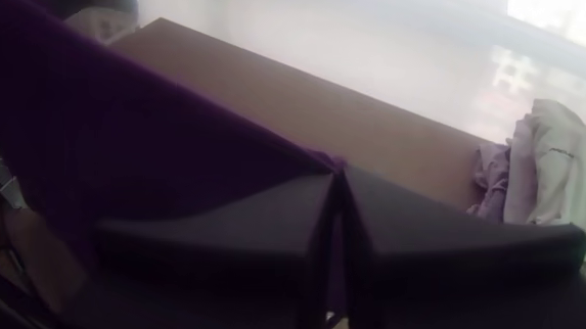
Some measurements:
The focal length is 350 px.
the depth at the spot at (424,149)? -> The depth is 676 millimetres.
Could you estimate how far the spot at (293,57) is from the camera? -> It's 979 millimetres away.
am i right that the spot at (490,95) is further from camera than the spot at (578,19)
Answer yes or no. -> yes
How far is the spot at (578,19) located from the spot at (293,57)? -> About 758 millimetres.
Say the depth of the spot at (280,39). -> Roughly 962 millimetres.
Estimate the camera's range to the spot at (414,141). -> I'd estimate 691 millimetres.
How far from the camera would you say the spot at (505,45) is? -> 626 millimetres or so.
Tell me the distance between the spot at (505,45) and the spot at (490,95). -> Just about 137 millimetres.
